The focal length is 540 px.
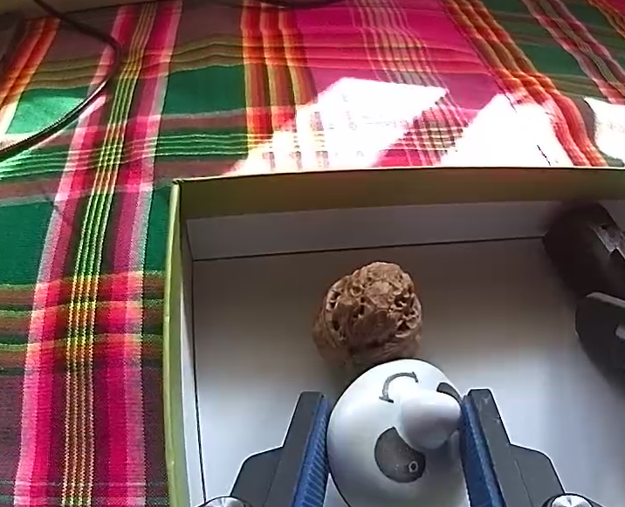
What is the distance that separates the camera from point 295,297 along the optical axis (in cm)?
16.1

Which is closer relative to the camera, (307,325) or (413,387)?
(413,387)

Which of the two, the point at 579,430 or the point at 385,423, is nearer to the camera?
the point at 385,423

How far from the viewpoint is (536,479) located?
0.259 feet

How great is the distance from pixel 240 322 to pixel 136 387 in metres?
0.04

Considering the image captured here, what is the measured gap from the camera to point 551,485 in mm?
77

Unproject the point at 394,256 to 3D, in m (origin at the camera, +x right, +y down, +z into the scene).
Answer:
(0.026, 0.001, 0.172)

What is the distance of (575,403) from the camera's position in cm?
14.3

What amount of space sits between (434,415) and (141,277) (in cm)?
10.2

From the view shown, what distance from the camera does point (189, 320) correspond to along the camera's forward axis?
5.74 inches

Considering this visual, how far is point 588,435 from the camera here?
5.35 inches

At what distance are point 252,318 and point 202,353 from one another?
0.73 inches

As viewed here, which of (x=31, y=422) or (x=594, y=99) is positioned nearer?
(x=31, y=422)

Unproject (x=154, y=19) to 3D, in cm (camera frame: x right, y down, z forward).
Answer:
(-9.1, -12.9, 27.2)

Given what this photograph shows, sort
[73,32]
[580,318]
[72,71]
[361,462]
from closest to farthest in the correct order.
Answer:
[361,462]
[580,318]
[72,71]
[73,32]

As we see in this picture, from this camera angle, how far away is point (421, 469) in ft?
0.35

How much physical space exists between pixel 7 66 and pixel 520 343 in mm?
277

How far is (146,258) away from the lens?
169mm

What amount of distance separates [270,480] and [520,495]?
0.137 feet

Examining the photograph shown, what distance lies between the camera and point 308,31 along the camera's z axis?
0.26 meters

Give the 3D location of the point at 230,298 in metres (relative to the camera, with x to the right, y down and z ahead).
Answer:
(-0.025, 0.013, 0.159)

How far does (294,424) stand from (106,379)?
67 millimetres

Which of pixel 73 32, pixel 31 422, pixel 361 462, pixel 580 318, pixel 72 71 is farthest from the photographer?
pixel 73 32
